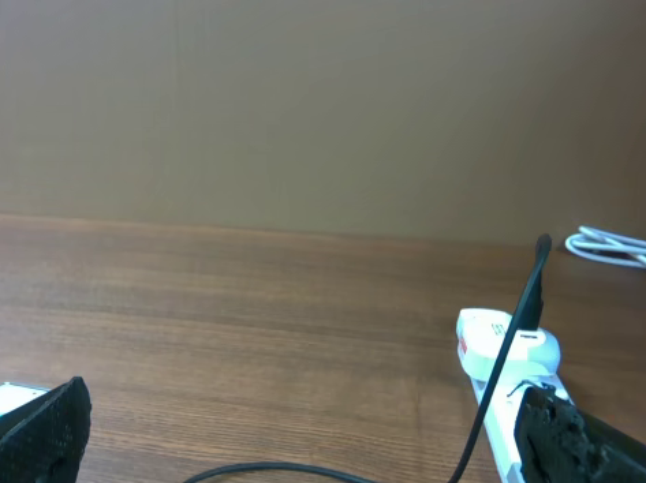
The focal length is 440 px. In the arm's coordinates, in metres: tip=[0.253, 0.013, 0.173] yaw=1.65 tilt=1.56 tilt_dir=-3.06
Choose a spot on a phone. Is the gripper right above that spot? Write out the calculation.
Phone: pixel (10, 394)
Spot straight below the gripper: below the picture
Gap right in the picture ≈ -0.219 m
Gap up in the picture ≈ 0.179 m
Picture right, in the arm's axes = (cos(yaw), sin(yaw)) = (cos(1.65), sin(1.65)) = (-0.079, 0.997)
Picture up, in the arm's axes = (-sin(yaw), cos(yaw)) = (-0.997, -0.079)
Move = gap right · picture right + gap up · picture up = -0.219 · (-0.079, 0.997) + 0.179 · (-0.997, -0.079) = (-0.161, -0.232) m
Target = tip + move = (0.253, 0.013) + (-0.161, -0.232) = (0.092, -0.219) m
Length of the move = √((-0.161)² + (-0.232)²) = 0.282 m
Lined up (within 0.02 m)? 0.282 ≥ 0.02, so no
